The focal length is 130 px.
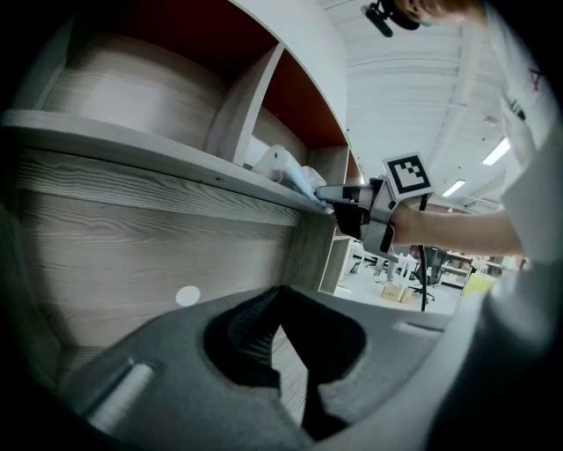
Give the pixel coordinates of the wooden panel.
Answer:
(132, 255)

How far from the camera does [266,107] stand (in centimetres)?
24.3

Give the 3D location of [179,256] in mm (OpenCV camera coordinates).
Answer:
(-176, 55, 191)

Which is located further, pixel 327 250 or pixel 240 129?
pixel 327 250

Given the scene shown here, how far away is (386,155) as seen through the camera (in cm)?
241.9

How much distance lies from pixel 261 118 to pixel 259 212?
0.217m

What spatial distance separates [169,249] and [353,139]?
3292 millimetres

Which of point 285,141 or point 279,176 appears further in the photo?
point 285,141

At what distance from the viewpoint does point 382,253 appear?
17.0 cm

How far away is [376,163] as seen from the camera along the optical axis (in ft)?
9.589

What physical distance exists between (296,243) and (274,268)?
105 mm

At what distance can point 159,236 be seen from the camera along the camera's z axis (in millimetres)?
162

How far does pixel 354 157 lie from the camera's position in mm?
384

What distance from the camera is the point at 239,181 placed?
123mm

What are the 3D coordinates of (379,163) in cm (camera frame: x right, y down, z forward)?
(257.0, -160.8, 285.1)

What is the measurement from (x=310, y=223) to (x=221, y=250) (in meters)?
0.258

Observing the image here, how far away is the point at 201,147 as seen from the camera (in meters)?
0.184

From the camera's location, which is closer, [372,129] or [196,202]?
[196,202]
